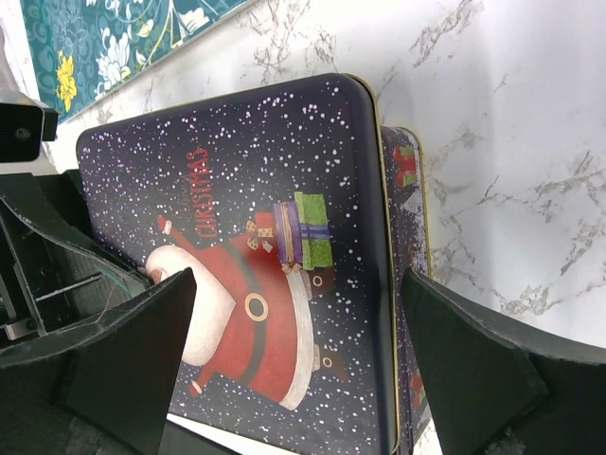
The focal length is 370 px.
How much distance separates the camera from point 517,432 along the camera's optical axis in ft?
0.235

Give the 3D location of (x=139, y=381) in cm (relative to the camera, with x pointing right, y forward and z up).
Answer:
(-4.4, 9.9, -4.1)

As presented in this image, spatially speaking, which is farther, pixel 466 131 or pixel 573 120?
pixel 466 131

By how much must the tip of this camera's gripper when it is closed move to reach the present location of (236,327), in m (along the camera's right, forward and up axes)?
(-0.029, 0.027, -0.026)

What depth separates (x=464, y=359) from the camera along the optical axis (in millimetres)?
94

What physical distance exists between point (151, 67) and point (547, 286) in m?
0.335

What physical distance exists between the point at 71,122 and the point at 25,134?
8.79 inches

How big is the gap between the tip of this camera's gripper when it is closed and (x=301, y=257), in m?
0.009

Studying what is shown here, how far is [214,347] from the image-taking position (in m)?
0.186

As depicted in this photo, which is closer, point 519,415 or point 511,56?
point 519,415

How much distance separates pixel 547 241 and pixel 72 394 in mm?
186

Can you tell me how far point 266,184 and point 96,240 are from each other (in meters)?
0.125

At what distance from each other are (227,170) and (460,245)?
0.123 meters

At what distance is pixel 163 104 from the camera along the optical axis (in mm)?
325

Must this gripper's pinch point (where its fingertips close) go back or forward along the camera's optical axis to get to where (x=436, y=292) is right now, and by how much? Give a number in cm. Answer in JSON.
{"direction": "back", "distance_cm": 3.4}

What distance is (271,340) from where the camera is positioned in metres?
0.167

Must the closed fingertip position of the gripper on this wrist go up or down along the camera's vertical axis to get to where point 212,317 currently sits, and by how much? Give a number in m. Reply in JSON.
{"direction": "down", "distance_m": 0.023}

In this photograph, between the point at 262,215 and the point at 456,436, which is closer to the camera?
the point at 456,436

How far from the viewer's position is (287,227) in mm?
151

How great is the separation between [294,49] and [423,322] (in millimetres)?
186

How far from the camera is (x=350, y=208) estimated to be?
136 millimetres

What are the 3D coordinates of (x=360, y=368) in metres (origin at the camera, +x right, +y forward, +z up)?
(0.023, 0.146, -0.055)

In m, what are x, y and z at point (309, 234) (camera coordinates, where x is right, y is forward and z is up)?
(0.003, 0.146, -0.002)

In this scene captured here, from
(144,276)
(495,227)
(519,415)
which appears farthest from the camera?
(144,276)

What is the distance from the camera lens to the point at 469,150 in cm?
18.1

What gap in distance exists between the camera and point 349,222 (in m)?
0.137

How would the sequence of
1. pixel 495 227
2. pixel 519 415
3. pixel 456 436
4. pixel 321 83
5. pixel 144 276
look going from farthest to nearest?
1. pixel 144 276
2. pixel 495 227
3. pixel 321 83
4. pixel 456 436
5. pixel 519 415
